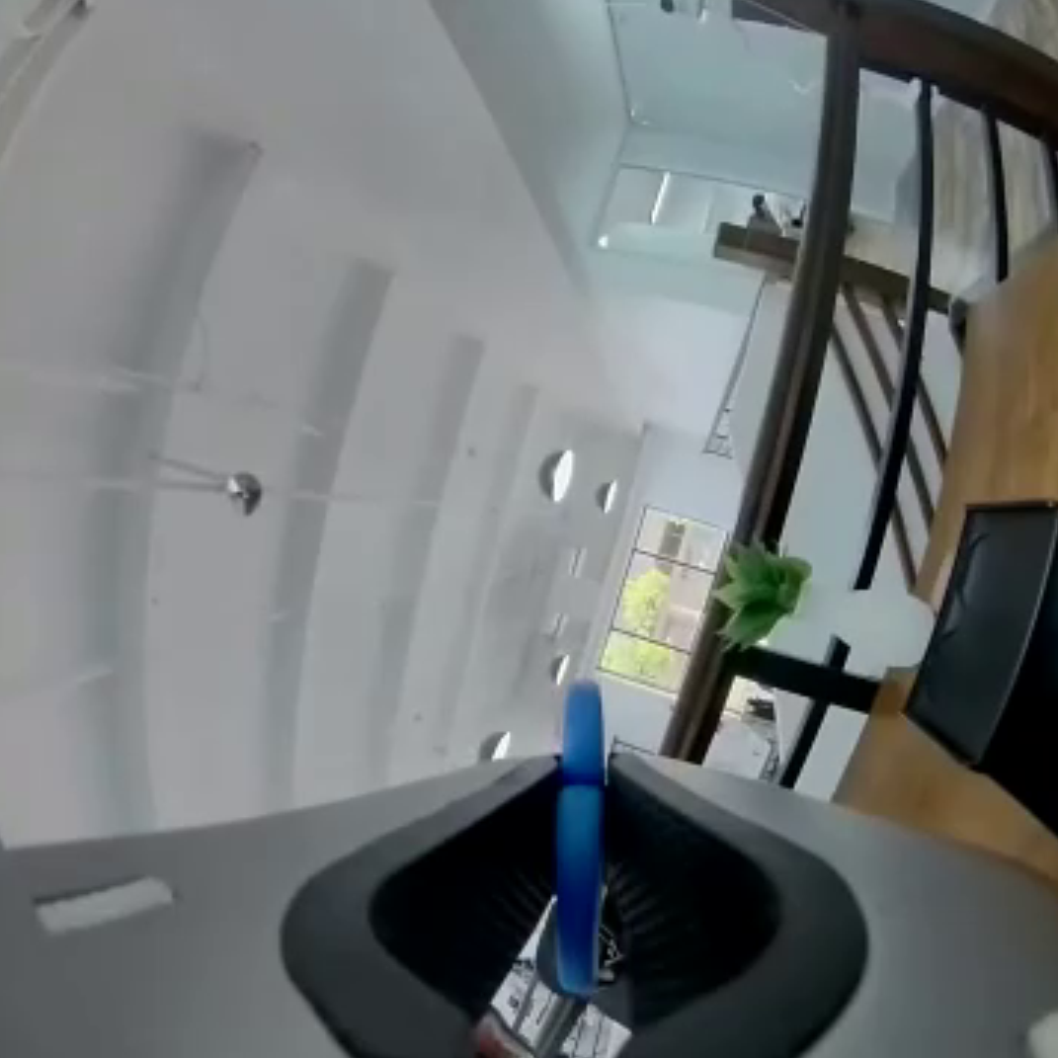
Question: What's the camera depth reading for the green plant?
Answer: approximately 57.2 centimetres

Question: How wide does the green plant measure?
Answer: approximately 10.3 centimetres

